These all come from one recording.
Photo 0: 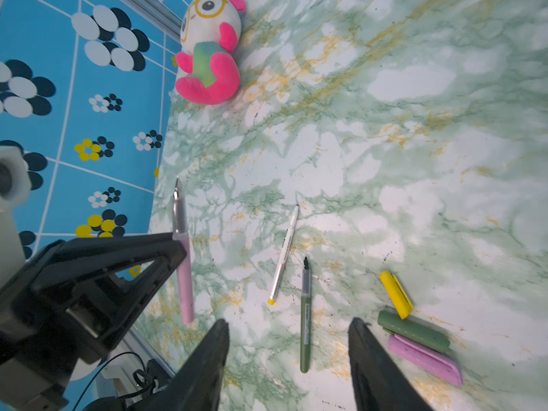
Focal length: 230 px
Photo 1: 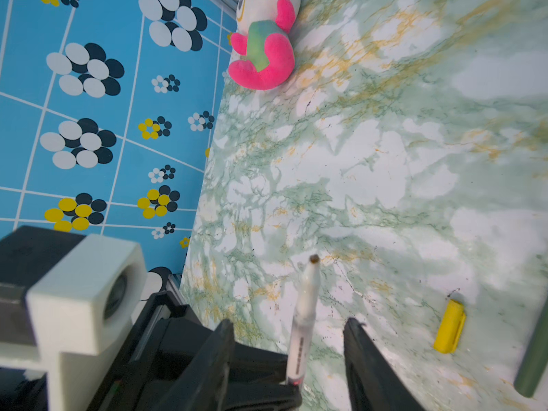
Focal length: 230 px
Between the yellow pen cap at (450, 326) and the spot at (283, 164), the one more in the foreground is the yellow pen cap at (450, 326).
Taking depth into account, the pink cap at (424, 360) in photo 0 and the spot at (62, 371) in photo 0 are 8.0 inches apart.
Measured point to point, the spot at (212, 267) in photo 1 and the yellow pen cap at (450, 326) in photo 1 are 16.9 inches apart.
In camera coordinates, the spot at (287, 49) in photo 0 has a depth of 14.0 inches.
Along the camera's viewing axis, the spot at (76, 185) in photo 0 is 21.2 inches out.
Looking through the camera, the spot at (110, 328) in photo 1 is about 3.6 inches away.
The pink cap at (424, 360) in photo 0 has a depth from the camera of 2.7 inches.
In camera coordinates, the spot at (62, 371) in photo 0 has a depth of 6.1 inches.
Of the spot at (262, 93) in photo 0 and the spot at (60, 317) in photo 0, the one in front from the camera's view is the spot at (60, 317) in photo 0.
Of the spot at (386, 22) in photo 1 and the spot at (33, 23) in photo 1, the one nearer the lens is the spot at (386, 22) in photo 1.
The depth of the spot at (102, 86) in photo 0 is 21.6 inches.
